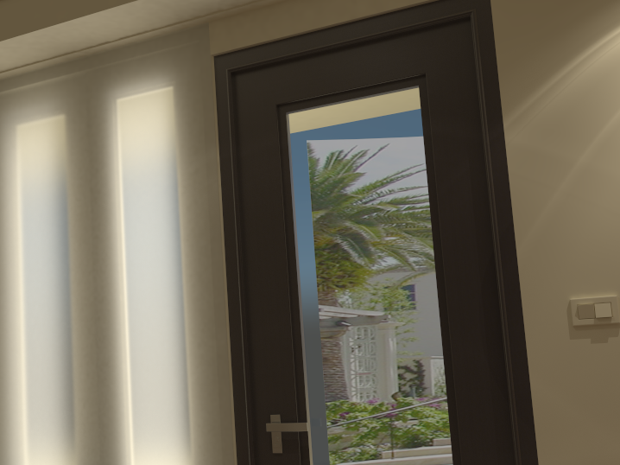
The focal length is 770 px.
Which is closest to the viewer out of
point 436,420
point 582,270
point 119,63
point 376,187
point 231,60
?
point 582,270

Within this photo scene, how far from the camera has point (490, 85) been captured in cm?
245

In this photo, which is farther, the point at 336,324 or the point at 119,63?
the point at 119,63

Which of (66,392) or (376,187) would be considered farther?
(66,392)

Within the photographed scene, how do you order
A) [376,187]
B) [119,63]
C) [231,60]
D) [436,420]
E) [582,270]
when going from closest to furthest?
[582,270] → [436,420] → [376,187] → [231,60] → [119,63]

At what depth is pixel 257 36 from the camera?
2774mm

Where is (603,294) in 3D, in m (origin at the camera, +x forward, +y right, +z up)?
(2.26, 0.85, -0.18)

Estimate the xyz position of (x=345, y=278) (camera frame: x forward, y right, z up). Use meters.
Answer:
(2.63, 0.12, -0.16)

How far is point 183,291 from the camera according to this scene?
2.79 m

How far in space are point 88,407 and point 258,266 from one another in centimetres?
89

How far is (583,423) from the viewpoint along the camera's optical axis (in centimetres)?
224

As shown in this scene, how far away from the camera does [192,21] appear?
2.84 m

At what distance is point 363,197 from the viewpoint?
2.63 m

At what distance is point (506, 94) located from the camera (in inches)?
95.4

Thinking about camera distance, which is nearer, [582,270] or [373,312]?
[582,270]

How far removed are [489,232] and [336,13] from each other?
920mm

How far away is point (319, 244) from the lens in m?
2.68

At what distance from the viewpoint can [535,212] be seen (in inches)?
92.7

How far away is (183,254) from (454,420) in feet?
3.68

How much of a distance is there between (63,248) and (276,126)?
39.9 inches

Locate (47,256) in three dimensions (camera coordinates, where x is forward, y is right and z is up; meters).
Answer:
(3.06, -1.06, -0.10)

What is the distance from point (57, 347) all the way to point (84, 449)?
0.42 metres

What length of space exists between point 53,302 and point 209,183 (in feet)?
2.75
